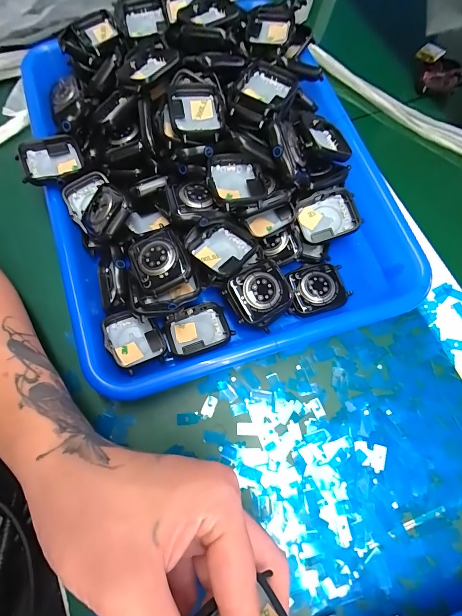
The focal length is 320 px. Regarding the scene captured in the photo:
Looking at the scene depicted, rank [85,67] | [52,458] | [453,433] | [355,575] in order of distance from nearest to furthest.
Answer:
1. [52,458]
2. [355,575]
3. [453,433]
4. [85,67]

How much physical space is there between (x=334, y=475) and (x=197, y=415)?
100 mm

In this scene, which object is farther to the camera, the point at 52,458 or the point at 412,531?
the point at 412,531

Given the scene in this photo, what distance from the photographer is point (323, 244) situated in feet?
0.824

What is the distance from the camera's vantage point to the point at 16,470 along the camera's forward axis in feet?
0.435

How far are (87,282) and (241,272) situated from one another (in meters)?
0.126

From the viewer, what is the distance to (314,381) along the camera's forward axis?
0.232 meters

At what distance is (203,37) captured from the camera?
25.4 cm

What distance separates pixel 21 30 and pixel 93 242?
0.236m

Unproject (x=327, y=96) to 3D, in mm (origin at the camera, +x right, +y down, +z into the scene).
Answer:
(79, -175, 288)

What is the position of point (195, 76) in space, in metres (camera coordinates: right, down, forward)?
(-0.027, -0.169, 0.249)

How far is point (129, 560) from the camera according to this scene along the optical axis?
10.9cm

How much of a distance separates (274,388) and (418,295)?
0.387ft

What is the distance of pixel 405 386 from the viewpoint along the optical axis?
0.766 ft

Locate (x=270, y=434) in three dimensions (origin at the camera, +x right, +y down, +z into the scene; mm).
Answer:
(27, 89, 217)

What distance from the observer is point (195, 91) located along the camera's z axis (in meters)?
0.243

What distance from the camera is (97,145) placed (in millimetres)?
258

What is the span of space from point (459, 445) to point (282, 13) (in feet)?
1.193

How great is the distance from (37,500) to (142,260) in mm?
145

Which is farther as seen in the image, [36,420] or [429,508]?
[429,508]

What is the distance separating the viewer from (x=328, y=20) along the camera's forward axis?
0.847 m

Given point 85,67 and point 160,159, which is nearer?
point 160,159

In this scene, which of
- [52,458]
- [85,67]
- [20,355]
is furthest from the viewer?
[85,67]
